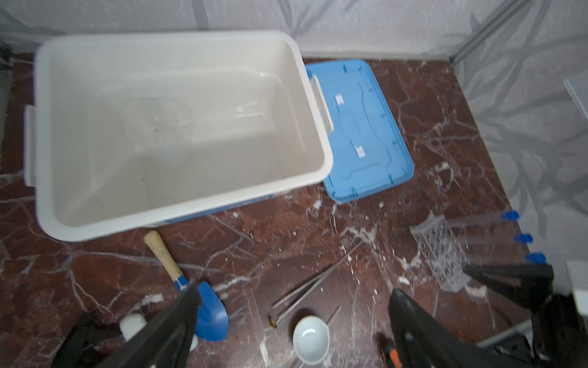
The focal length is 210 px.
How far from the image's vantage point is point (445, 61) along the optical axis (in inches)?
26.60

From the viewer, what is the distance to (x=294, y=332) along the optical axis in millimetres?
361

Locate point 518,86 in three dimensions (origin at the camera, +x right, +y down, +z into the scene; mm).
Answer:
(643, -258, 586)

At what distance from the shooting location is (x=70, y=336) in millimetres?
294

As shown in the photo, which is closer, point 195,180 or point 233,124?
point 195,180

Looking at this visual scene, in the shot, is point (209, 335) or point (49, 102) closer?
point (49, 102)

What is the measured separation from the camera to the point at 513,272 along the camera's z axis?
9.73 inches

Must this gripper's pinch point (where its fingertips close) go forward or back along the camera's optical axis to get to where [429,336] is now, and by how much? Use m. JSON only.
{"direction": "back", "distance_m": 0.027}

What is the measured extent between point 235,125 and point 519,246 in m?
0.779

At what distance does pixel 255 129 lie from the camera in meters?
0.460

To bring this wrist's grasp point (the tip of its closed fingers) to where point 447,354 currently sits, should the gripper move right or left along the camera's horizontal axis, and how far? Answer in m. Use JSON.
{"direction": "right", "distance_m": 0.046}

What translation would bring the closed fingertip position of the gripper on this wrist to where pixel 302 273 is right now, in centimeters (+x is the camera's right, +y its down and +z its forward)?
(1.9, 11.5, 31.4)

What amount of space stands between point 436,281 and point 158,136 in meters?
0.663

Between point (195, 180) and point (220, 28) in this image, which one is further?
point (220, 28)

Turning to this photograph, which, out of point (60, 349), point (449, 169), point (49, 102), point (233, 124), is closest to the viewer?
point (49, 102)

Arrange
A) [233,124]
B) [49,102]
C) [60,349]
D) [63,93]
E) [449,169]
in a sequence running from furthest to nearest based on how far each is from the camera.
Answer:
[449,169]
[233,124]
[60,349]
[63,93]
[49,102]

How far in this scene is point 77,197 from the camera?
0.237 metres

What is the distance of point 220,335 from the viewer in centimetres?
34.9

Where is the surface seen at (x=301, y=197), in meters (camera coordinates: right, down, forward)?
(0.019, 0.029, 0.447)

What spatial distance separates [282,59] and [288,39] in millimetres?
31

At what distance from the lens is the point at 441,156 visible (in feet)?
1.855

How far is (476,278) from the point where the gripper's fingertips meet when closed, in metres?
0.318

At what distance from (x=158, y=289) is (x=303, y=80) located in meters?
0.399

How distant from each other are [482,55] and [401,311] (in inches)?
35.74

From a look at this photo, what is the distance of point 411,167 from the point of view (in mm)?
514

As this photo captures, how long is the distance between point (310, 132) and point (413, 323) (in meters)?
0.270

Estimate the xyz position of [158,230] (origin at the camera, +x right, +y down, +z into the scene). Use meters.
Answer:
(-0.242, 0.079, 0.372)
